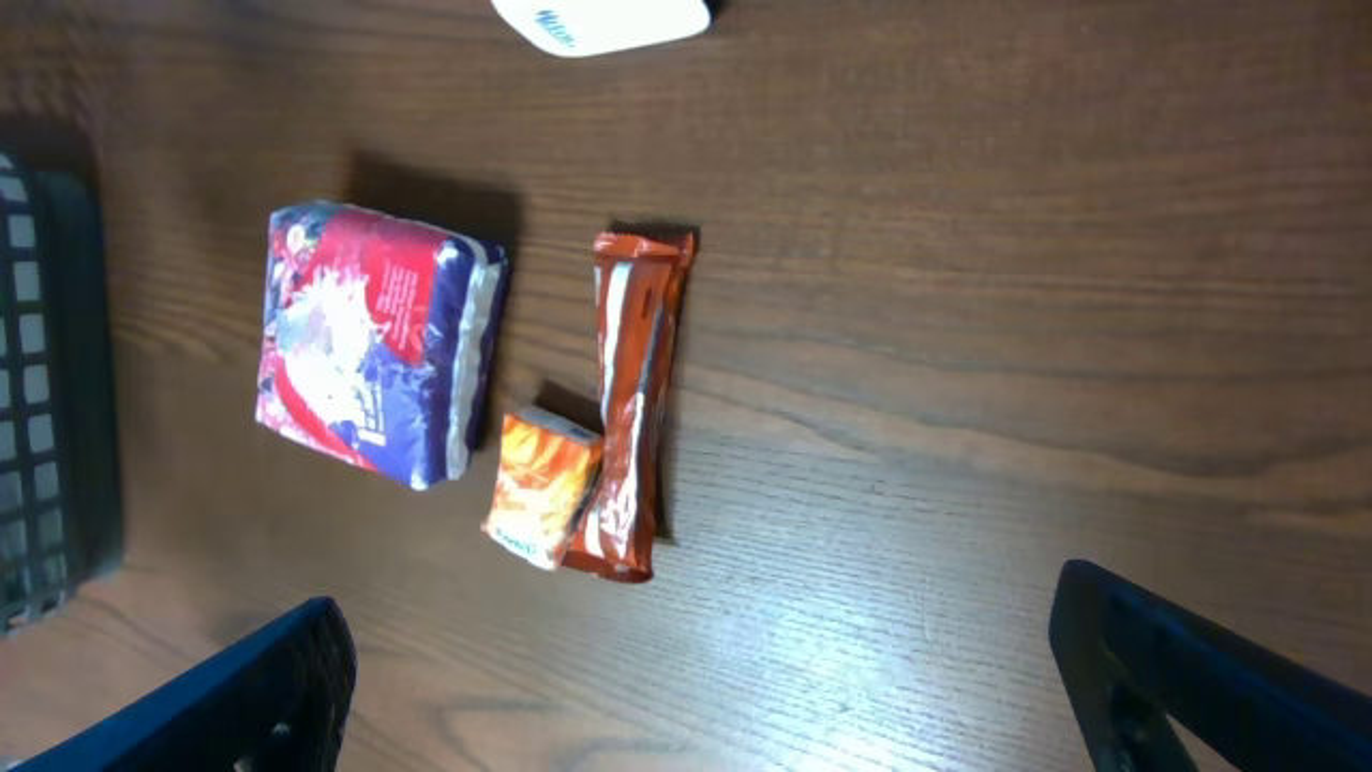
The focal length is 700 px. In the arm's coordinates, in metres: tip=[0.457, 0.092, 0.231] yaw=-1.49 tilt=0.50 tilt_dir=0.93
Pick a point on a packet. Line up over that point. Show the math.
Packet: at (639, 264)
Going straight down, the gripper lands at: (883, 406)
Offset right in the picture: about -0.113 m
Offset up in the picture: about 0.064 m
Picture right, in the arm's axes = (cos(yaw), sin(yaw)) = (cos(-1.49), sin(-1.49)) = (0.081, -0.997)
Picture up, in the arm's axes = (-sin(yaw), cos(yaw)) = (0.997, 0.081)
Move = offset right * picture right + offset up * picture up = -0.113 * (0.081, -0.997) + 0.064 * (0.997, 0.081) = (0.055, 0.118) m
Goal = tip + move = (0.457, 0.092) + (0.055, 0.118) = (0.512, 0.210) m
Length of the move = sqrt(0.055^2 + 0.118^2) = 0.130 m
Lined up to begin with (within 0.02 m)? 0.130 >= 0.02, so no
